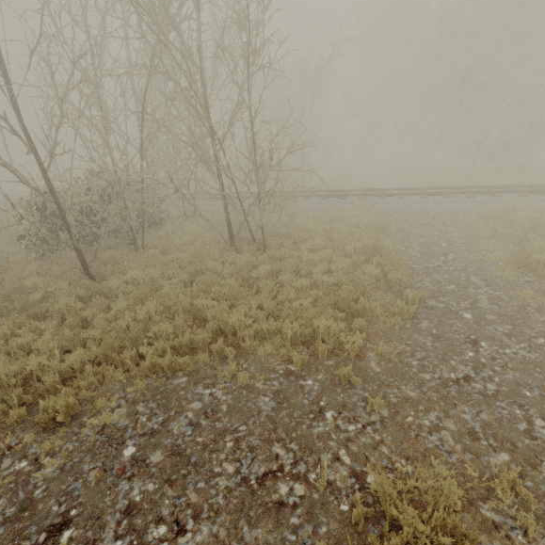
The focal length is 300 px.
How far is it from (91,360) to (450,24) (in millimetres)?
28486

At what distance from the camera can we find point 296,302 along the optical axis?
6.91 metres

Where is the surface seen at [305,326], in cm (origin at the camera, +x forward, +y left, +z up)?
(663, -74, -120)

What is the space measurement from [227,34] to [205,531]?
17214 mm

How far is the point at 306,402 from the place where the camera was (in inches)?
191

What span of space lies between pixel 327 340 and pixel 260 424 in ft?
7.26

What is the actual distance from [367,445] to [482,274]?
22.4ft

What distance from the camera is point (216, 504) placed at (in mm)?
3580

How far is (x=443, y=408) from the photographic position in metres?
4.52

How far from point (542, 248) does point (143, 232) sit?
13558 millimetres

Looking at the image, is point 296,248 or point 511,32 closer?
point 296,248

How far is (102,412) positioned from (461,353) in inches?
256

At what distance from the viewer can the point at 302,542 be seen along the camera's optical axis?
10.3ft

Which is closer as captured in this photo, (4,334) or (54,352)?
(54,352)

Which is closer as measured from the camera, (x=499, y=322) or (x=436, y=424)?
(x=436, y=424)

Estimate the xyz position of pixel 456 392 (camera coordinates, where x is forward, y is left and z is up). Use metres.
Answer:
(4.78, -2.98, -1.94)

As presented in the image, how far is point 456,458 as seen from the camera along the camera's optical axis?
12.5 ft

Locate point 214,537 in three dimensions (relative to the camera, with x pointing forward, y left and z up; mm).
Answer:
(3263, 642, -2932)

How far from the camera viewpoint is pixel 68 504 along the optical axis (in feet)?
12.2

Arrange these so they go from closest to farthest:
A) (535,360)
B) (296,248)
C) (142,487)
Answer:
(142,487)
(535,360)
(296,248)

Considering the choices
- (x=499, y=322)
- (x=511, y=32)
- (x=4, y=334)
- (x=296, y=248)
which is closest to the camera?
(x=499, y=322)

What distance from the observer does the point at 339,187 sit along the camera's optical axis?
71.2ft
